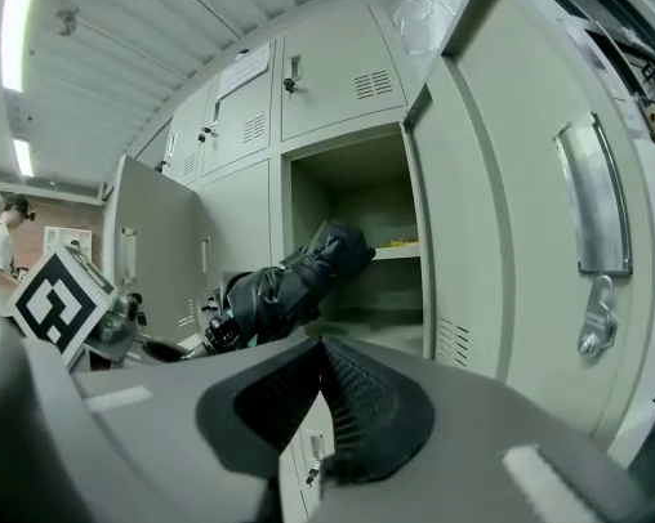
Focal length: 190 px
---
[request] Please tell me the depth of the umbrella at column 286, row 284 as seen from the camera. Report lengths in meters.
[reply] roughly 0.189 metres
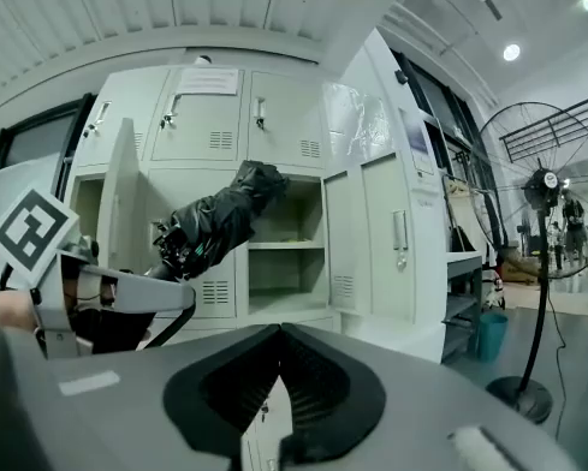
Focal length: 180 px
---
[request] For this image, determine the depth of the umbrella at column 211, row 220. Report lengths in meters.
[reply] roughly 0.191 metres
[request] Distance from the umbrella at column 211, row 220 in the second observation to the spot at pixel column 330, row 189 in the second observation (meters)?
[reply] roughly 0.452 metres
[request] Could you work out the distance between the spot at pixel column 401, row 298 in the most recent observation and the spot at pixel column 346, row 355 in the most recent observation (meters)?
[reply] roughly 0.399 metres
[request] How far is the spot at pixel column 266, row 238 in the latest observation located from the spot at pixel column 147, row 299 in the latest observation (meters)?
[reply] roughly 0.788 metres
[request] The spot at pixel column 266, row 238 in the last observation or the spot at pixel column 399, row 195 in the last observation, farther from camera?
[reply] the spot at pixel column 266, row 238 in the last observation
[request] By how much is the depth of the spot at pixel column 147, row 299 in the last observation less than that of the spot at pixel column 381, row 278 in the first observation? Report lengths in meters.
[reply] 0.572 metres
